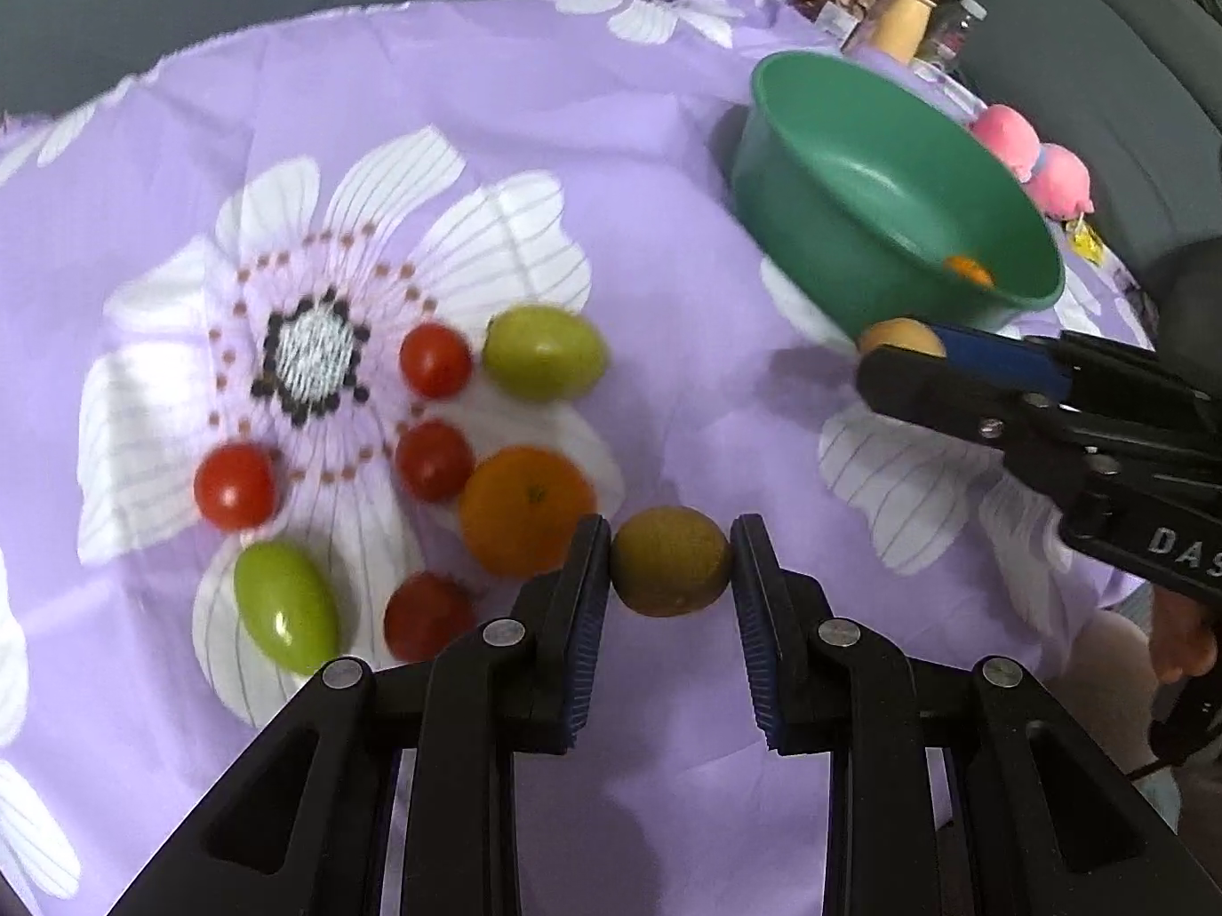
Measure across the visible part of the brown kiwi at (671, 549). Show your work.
Actual span: about 2.4 cm
Edge pixels: (671, 506), (671, 617)
Span in pixels = 617 - 506 = 111 px
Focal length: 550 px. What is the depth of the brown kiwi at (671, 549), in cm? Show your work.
Depth = focal length * actual span / span in pixels = 550 * 2.4 / 111 = 11.9 cm
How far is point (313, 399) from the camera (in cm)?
17.2
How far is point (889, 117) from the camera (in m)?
0.32
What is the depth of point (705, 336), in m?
0.22
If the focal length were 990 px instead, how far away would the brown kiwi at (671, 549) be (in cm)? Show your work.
Depth = focal length * actual span / span in pixels = 990 * 2.4 / 111 = 21.4 cm
